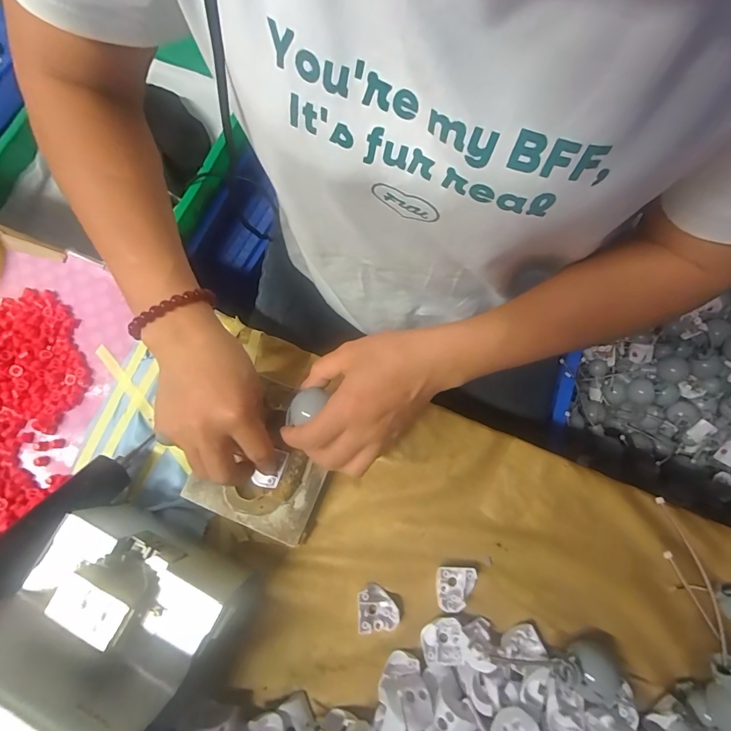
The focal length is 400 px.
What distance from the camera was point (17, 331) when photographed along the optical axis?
369 mm

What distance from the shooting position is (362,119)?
0.624 feet

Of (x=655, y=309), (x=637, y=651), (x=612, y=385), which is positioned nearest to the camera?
(x=655, y=309)

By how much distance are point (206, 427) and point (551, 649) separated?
0.319 m

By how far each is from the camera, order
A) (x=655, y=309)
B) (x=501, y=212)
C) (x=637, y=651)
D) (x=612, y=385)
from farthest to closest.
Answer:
(x=612, y=385)
(x=637, y=651)
(x=655, y=309)
(x=501, y=212)

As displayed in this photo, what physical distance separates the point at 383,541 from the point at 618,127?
0.312 m

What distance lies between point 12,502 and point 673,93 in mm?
506

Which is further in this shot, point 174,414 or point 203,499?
point 203,499

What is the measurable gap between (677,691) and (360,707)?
248 mm

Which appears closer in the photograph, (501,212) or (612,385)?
(501,212)

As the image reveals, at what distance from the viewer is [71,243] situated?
0.780 meters

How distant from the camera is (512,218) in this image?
7.97 inches

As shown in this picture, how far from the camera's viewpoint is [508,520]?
340mm

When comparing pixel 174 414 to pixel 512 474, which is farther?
pixel 512 474

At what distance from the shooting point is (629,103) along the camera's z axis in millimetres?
150

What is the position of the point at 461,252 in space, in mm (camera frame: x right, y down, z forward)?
(62, -73, 257)

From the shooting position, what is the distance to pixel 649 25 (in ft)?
0.439

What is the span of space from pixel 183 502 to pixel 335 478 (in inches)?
5.14

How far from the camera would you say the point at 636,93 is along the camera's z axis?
14.8cm

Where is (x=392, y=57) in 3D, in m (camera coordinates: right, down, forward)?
(0.011, -0.128, 0.166)

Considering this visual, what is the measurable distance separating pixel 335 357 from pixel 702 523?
0.340 metres

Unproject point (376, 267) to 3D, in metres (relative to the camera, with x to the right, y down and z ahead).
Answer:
(0.009, -0.081, 0.334)

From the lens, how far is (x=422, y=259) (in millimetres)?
301
